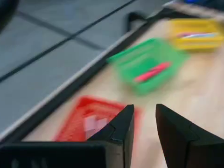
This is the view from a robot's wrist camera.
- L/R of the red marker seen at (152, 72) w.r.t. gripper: right
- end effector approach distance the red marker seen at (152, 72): 26.3 centimetres
